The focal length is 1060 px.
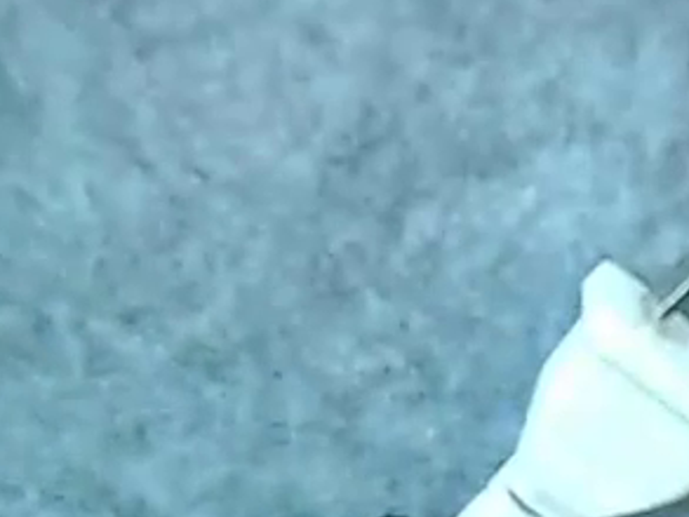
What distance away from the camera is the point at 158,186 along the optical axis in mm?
115

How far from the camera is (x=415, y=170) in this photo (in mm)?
108

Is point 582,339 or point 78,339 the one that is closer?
point 582,339

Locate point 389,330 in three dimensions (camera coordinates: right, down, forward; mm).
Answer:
(5, 8, 113)

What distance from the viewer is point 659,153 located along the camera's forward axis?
0.336 ft

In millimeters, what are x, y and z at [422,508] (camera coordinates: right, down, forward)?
(9, 28, 118)

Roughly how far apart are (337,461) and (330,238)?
0.026m

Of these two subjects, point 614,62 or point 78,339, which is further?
point 78,339

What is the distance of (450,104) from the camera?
10.6cm

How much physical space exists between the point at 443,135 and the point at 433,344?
0.87 inches

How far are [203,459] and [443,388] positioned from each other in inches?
1.16

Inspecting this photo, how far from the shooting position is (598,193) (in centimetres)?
10.5

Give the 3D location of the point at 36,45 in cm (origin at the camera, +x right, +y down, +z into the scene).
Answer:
(-3.0, -2.1, 11.4)

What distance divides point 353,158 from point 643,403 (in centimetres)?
3.8

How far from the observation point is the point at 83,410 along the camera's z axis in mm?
124

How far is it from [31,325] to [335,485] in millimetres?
38

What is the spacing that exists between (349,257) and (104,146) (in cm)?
2.7

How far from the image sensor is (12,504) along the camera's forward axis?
0.130 meters

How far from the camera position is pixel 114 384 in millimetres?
122

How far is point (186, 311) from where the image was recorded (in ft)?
0.387
